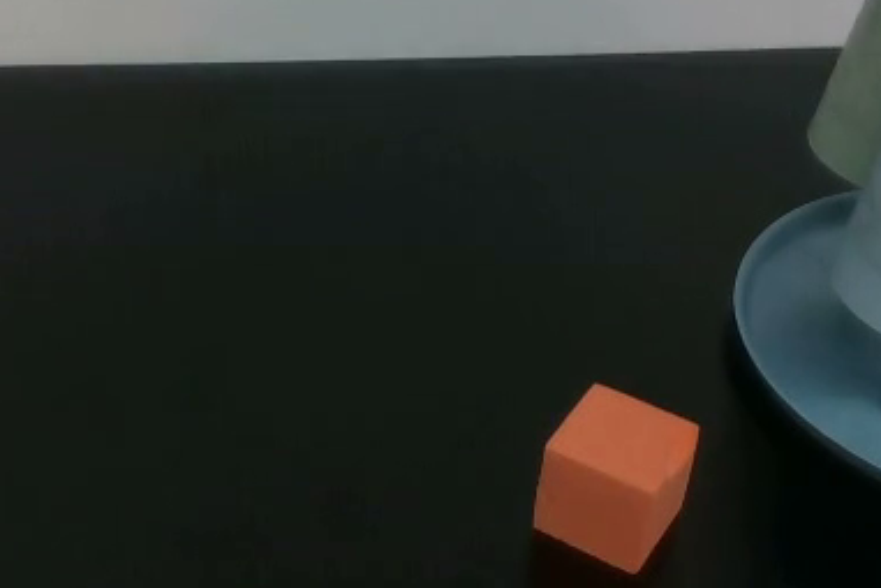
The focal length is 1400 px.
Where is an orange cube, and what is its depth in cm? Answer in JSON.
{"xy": [620, 478], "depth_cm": 42.4}
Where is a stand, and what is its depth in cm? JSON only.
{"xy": [808, 385], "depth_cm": 50.3}
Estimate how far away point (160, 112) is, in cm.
65.6
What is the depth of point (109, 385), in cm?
50.3
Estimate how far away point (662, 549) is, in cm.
44.7
